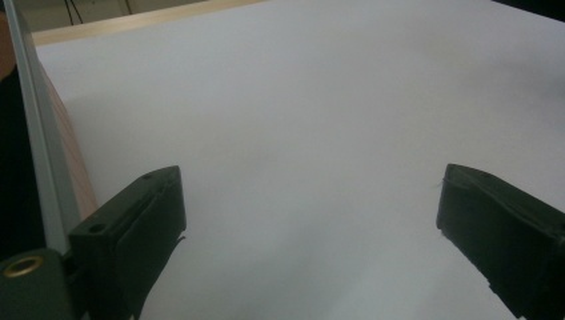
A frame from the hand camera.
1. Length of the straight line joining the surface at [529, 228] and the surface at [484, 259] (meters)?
0.017 meters
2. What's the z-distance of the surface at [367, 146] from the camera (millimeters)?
Somewhere near 237 millimeters.
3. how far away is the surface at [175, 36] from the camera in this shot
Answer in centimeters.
35.5 centimeters from the camera.
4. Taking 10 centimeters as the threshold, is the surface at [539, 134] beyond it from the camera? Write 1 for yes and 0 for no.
1
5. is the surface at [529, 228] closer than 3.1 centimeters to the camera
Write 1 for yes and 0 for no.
0
